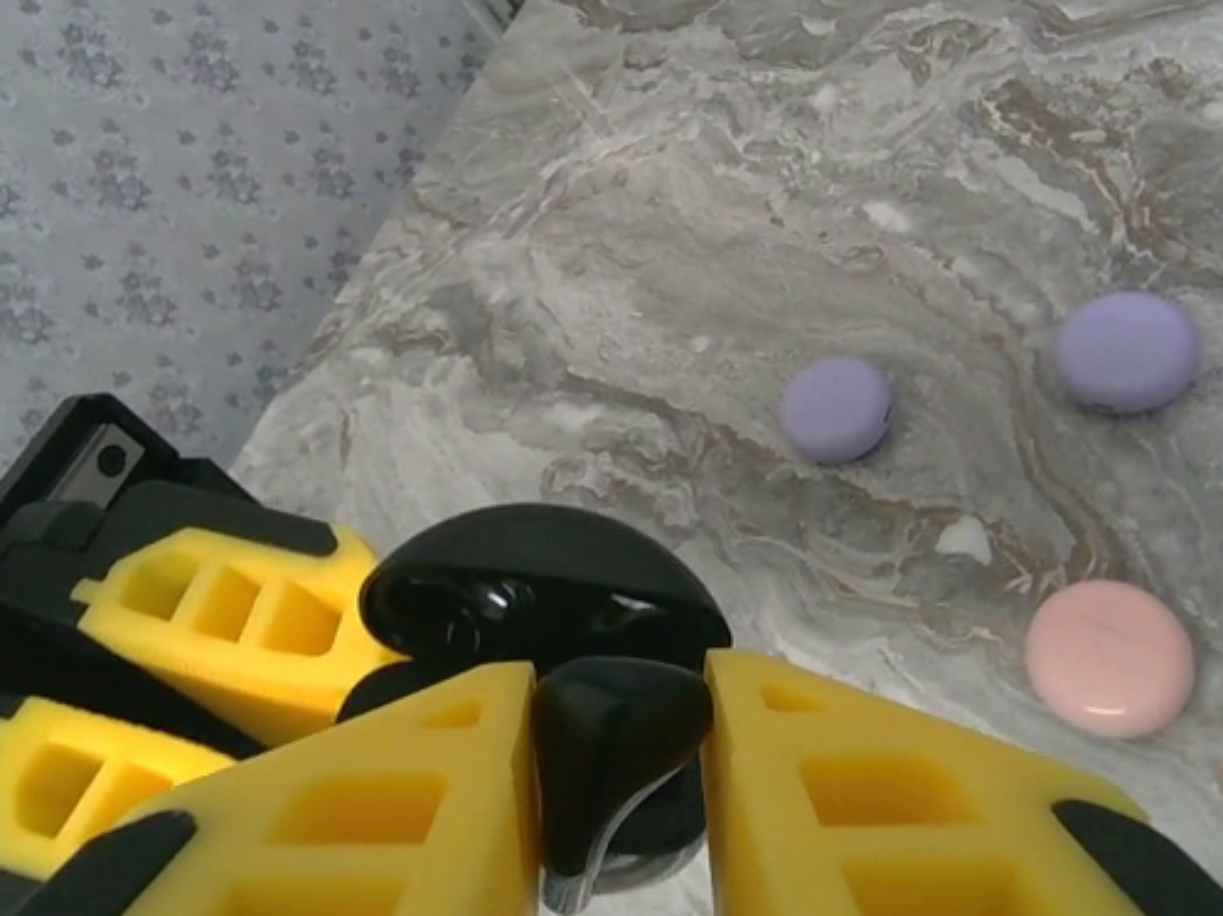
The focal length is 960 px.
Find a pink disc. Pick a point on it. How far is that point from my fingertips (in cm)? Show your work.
Where the fingertips would meet: pixel (622, 704), depth ≈ 9.4 cm
Pink disc: pixel (1108, 653), depth ≈ 30.1 cm
Ahead = object depth − fingertip depth = 30.1 − 9.4 = 20.7 cm
Right of the fingertips ≈ 15.6 cm
Down from the fingertips ≈ 6.4 cm
Distance = √(ahead² + right² + down²) = √(20.7² + 15.6² + 6.4²) = 26.7 cm
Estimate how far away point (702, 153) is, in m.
0.59
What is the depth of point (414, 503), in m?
0.56
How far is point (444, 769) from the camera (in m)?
0.07
